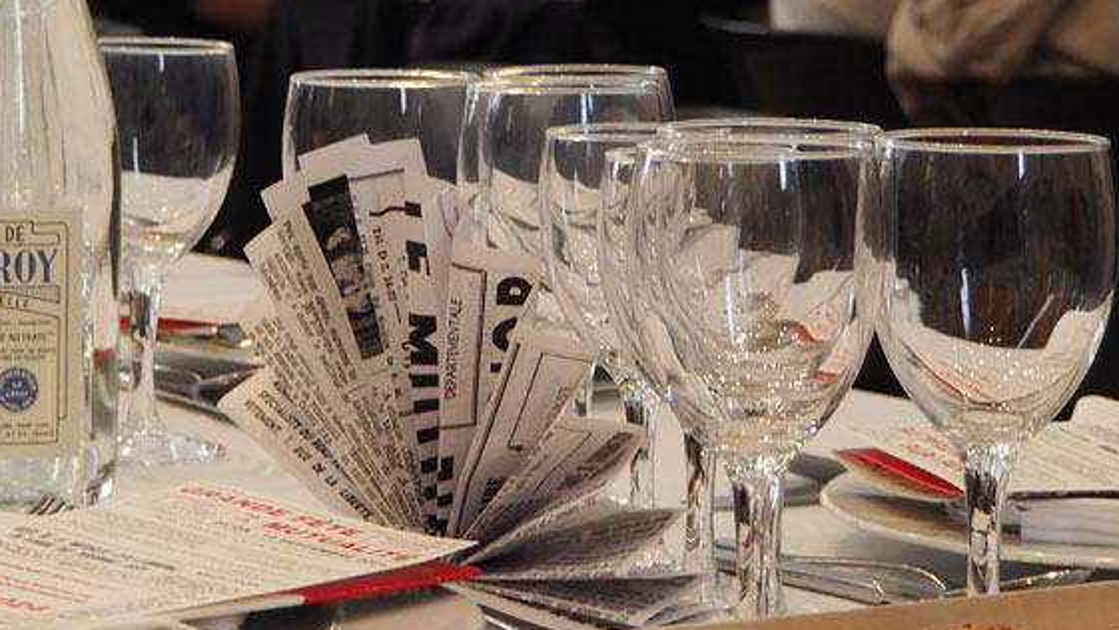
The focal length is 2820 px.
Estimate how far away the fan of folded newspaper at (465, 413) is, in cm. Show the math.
Endpoints: (270, 187), (697, 614)
Actual size ≈ 23.3 cm
Size in pixels = √((697 - 270)² + (614 - 187)²) = 604 px
Depth = focal length · actual size / size in pixels = 2820 · 23.3 / 604 = 108.8 cm
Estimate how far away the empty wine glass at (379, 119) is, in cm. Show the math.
Endpoints: (284, 112), (462, 125)
Actual size ≈ 7.5 cm
Size in pixels = √((462 - 284)² + (125 - 112)²) = 178 px
Depth = focal length · actual size / size in pixels = 2820 · 7.5 / 178 = 118.8 cm
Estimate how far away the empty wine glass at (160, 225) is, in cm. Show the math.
Endpoints: (168, 39), (187, 462)
Actual size ≈ 19.5 cm
Size in pixels = √((187 - 168)² + (462 - 39)²) = 423 px
Depth = focal length · actual size / size in pixels = 2820 · 19.5 / 423 = 130.0 cm
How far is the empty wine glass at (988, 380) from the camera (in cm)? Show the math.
Endpoints: (985, 129), (985, 594)
Actual size ≈ 14.7 cm
Size in pixels = 594 - 129 = 465 px
Depth = focal length · actual size / size in pixels = 2820 · 14.7 / 465 = 89.1 cm
